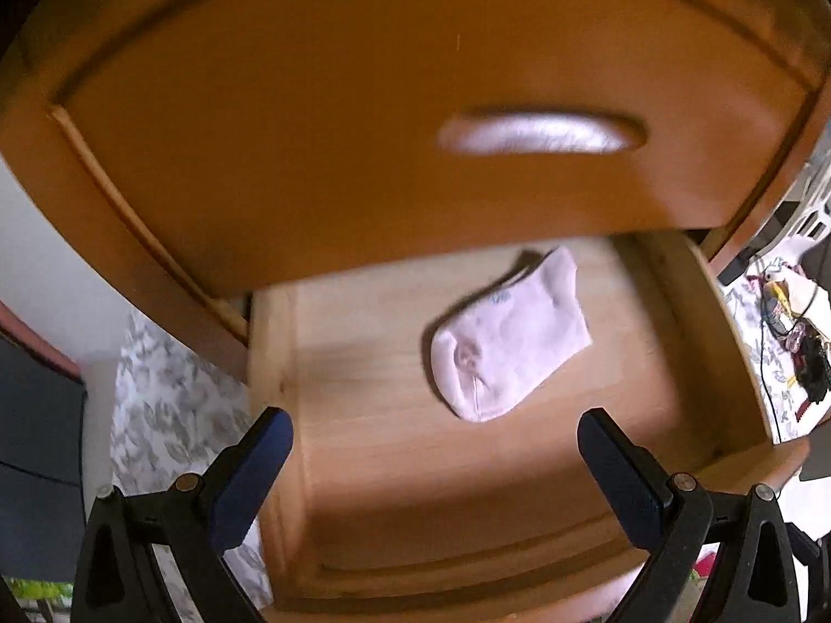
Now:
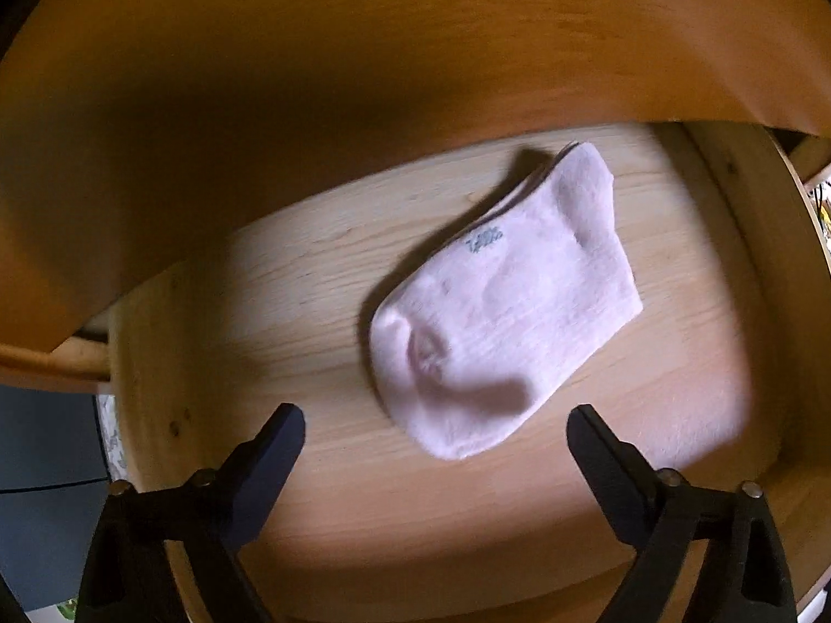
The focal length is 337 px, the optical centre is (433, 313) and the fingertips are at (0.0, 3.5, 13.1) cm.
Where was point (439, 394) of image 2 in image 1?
[471, 380]
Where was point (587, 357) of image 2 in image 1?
[557, 366]
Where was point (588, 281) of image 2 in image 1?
[558, 323]
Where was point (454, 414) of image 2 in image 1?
[479, 393]
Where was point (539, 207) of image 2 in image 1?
[533, 282]
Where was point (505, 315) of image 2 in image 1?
[511, 338]
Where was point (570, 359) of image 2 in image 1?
[547, 365]
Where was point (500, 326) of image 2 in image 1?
[508, 343]
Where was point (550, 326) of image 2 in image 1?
[536, 345]
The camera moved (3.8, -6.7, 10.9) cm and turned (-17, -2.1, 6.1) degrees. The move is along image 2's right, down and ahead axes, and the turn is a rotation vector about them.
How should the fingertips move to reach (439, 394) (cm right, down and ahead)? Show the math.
Same point in image 1: (471, 380)
Lens distortion: small
Without the rotation = (471, 380) rotated by (17, 2.1, -6.1) degrees = (485, 274)
Parallax in y = 274 - 394 = -120 px
Pixels from centre = 274 - 313 = -39 px
Depth = (focal length × move down - pixels from centre × move ahead) / parallax = (337 × (-6.7) - (-39) × 10.9) / (-120) = (-2257.9 - (-425.1)) / (-120) = -1832.8 / (-120) = 15.3 cm
Right of the camera = (x - centre x) × depth / focal length = (439 - 433) × 15.3 / 337 = 0.3 cm
Down from the camera = (y - centre y) × depth / focal length = (394 - 313) × 15.3 / 337 = 3.7 cm
From the fingertips = (right, down, depth) - fingertips = (0.3, 3.7, 15.3) - (0.0, 3.5, 13.1) = (0.3, 0.2, 2.2) cm
Between the fingers? no
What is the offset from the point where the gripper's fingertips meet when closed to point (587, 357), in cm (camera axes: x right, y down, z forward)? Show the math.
Same point in image 1: (557, 366)
Lens distortion: small
Without the rotation = (557, 366) rotated by (17, 2.1, -6.1) degrees = (571, 251)
Parallax in y = 251 - 357 = -106 px
Pixels from centre = 251 - 313 = -62 px
Depth = (focal length × move down - pixels from centre × move ahead) / parallax = (337 × (-6.7) - (-62) × 10.9) / (-106) = (-2257.9 - (-675.8)) / (-106) = -1582.1 / (-106) = 14.9 cm
Right of the camera ≈ 7.4 cm
Down from the camera ≈ 2.1 cm
From the fingertips = (right, down, depth) - fingertips = (7.4, 2.1, 14.9) - (0.0, 3.5, 13.1) = (7.4, -1.4, 1.8) cm
Between the fingers? no
